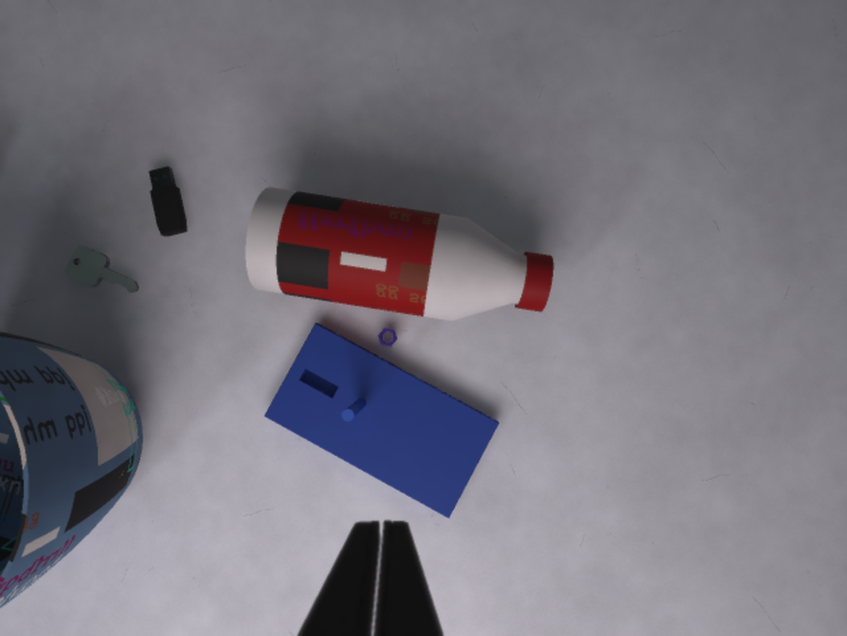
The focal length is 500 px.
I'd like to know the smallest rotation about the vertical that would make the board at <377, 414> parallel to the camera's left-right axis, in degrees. 28
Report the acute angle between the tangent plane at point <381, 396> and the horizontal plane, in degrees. 0
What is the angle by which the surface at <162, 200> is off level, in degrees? 0
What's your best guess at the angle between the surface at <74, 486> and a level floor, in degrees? 86
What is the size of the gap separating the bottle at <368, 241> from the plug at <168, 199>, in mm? 56
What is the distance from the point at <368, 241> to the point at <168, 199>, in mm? 134
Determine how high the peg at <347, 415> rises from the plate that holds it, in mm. 47
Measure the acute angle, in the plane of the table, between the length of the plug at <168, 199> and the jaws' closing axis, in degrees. 77
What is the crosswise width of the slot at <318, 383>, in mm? 7
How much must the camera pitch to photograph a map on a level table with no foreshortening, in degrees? 3
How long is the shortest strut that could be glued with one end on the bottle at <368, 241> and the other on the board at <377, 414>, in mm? 17
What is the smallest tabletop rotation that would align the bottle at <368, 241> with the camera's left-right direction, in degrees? 9
